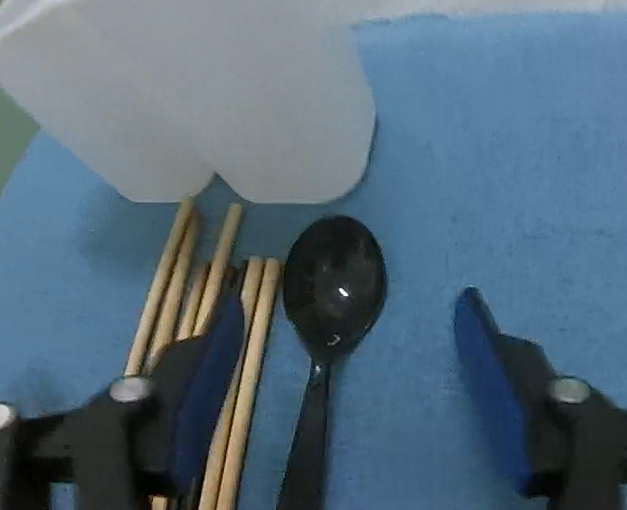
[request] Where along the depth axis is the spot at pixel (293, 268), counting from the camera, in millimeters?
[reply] 169 mm.
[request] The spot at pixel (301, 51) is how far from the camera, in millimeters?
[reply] 134 mm.
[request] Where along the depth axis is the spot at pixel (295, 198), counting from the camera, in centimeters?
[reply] 20.2 cm.
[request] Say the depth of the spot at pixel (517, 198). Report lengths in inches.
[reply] 6.6 in.
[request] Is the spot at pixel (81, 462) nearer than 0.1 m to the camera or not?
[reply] Yes.
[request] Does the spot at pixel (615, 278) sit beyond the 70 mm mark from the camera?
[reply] Yes.
